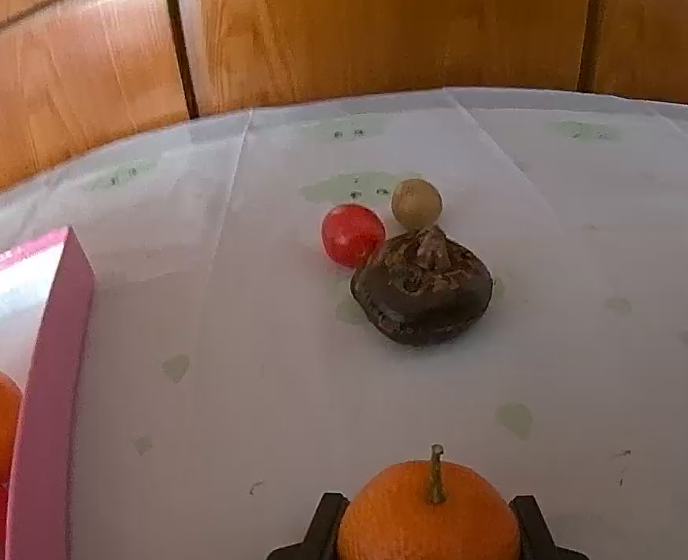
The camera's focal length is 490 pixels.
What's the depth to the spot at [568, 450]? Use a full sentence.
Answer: The spot at [568, 450] lies at roughly 12.4 centimeters from the camera.
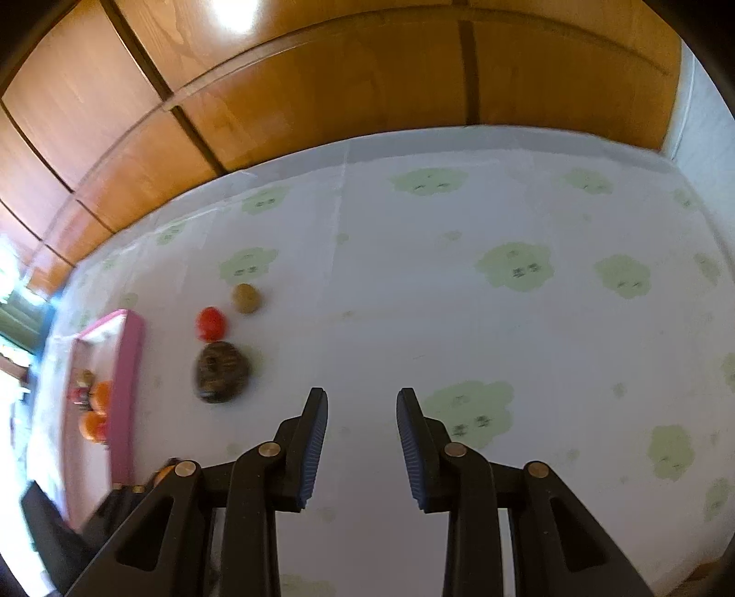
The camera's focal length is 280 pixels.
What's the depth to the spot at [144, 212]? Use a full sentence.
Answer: The spot at [144, 212] lies at roughly 41.6 centimeters from the camera.
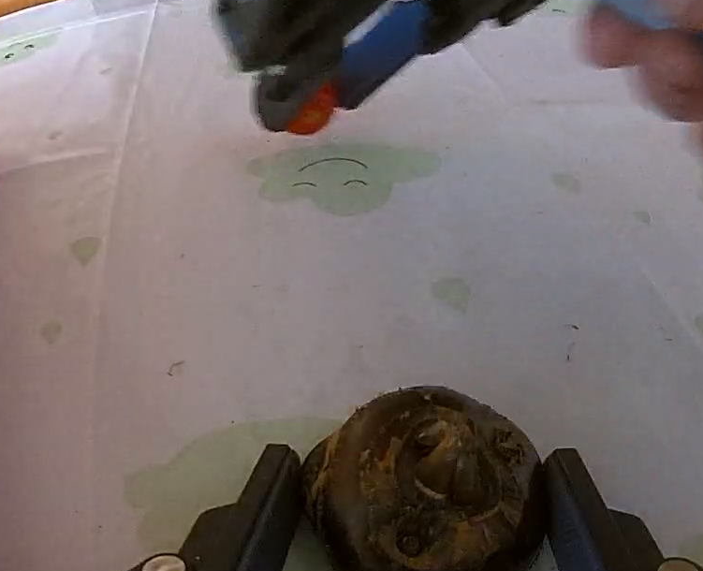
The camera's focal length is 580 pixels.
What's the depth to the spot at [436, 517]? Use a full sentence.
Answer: The spot at [436, 517] lies at roughly 9.5 centimeters from the camera.
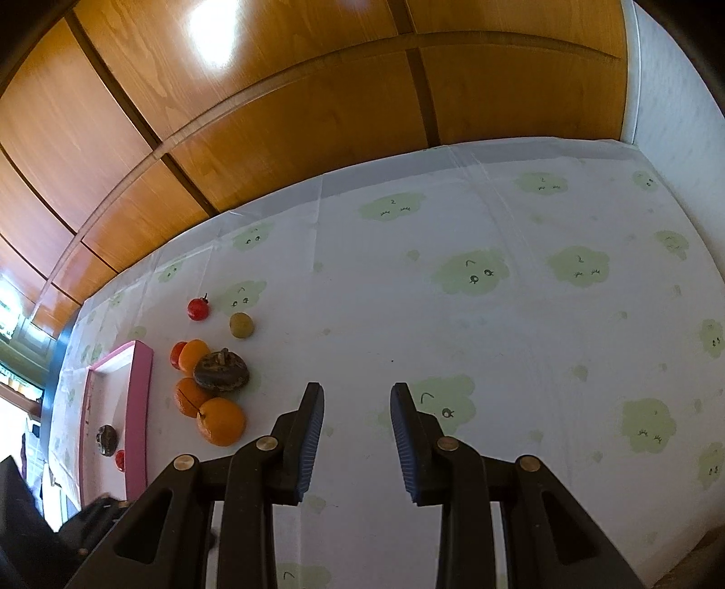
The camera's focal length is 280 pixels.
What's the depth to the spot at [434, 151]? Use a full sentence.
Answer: The spot at [434, 151] lies at roughly 31.3 centimeters from the camera.
